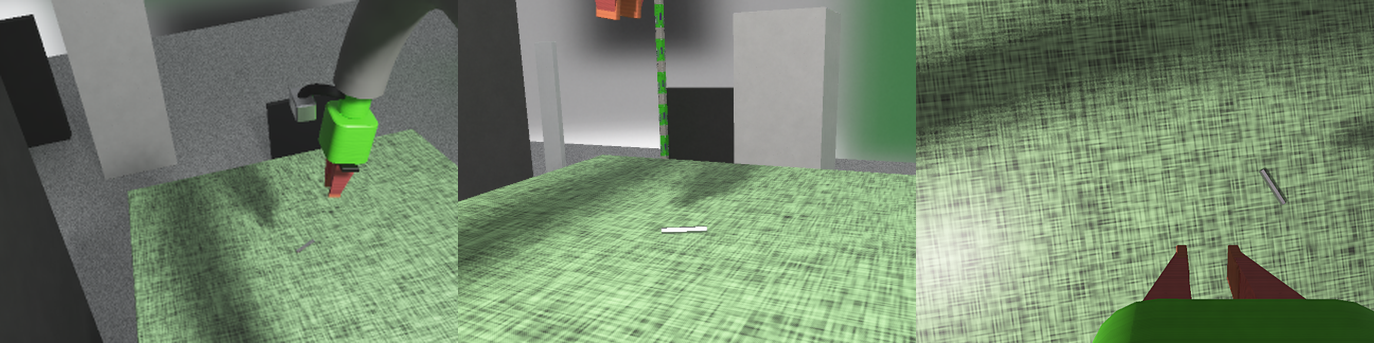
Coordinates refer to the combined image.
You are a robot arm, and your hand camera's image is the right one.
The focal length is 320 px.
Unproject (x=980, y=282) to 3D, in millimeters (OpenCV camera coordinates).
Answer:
(-172, 117, 351)

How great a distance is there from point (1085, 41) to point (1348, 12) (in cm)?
30.2

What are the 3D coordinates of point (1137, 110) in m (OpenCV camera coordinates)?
(-0.008, -0.067, 0.351)

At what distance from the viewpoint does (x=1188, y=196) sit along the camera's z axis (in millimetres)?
351

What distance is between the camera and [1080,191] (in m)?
0.351

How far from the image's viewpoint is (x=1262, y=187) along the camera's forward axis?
1.154 ft

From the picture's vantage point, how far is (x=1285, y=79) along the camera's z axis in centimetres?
35.1

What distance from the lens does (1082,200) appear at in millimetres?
351

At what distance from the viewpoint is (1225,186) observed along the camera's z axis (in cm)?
35.1

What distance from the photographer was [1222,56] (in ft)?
1.152

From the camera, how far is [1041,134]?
0.350 m

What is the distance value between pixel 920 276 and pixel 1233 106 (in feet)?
1.237

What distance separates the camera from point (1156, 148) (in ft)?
1.152

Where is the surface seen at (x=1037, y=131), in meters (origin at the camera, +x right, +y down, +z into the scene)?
(-0.114, -0.043, 0.350)
